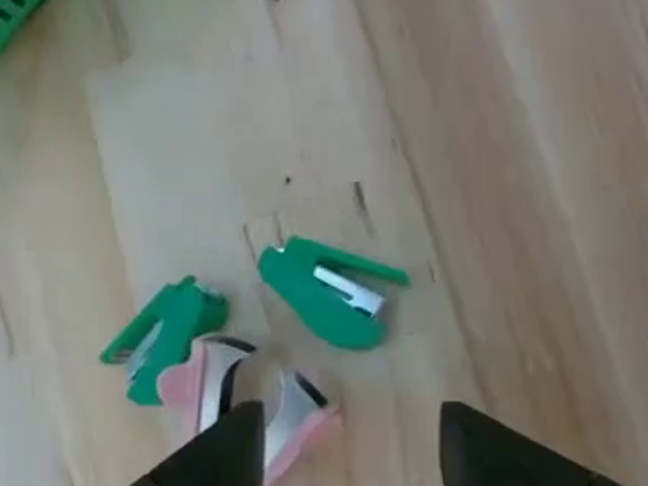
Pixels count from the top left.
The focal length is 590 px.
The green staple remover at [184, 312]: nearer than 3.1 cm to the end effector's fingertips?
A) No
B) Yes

A)

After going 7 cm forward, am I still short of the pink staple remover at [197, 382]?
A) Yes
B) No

B)

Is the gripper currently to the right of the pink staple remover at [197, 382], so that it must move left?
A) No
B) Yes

B)

